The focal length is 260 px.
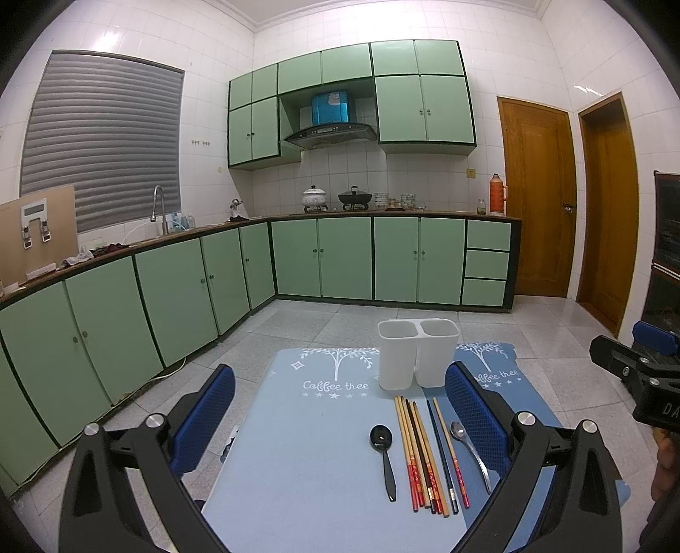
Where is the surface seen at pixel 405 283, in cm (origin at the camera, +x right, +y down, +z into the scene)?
(52.0, -5.2, 205.1)

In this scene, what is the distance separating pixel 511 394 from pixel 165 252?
1.610m

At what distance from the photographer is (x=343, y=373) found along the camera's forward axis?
537 mm

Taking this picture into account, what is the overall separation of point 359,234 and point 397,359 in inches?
66.34

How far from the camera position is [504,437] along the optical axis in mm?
63

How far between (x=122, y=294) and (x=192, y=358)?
662 millimetres

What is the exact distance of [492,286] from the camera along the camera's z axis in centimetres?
182.0

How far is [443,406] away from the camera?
0.417 m

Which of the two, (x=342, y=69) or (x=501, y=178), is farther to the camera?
(x=501, y=178)

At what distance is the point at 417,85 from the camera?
5.086ft

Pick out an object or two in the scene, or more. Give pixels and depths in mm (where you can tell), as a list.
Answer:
- white two-compartment utensil holder (417,354): 452 mm
- metal spoon (470,451)
- blue mat (306,447): 352 mm
- black spoon (383,447): 341 mm

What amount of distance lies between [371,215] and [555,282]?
209.1cm

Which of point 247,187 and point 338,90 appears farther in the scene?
point 247,187

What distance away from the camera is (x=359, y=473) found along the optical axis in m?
0.302

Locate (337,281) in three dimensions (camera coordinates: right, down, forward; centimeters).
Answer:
(-2.7, -6.9, 222.9)

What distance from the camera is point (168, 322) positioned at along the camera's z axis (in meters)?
1.262

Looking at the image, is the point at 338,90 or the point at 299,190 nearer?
the point at 338,90

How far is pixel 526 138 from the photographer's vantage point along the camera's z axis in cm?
171.6
